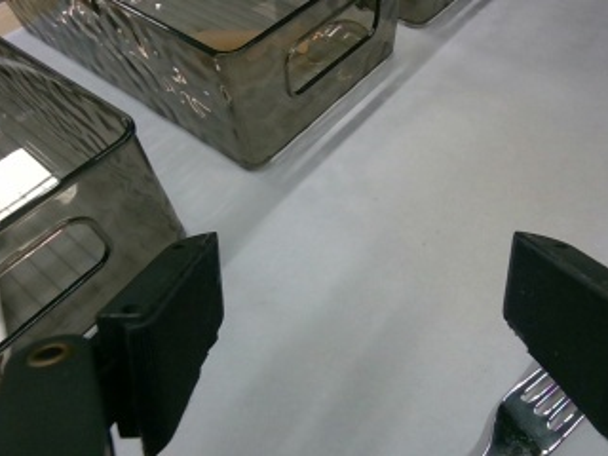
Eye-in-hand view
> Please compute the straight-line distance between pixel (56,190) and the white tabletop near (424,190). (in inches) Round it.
Somewhere around 7 in.
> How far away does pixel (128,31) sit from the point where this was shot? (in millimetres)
Pixel (128,31) sits about 217 mm away.
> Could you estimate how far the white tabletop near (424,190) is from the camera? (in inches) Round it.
About 9 in from the camera.
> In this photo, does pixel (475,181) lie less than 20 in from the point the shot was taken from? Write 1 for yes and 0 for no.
1
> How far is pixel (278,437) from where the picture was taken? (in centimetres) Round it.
Estimated at 16 cm.
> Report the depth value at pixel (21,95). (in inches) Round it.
Pixel (21,95) sits about 10 in away.
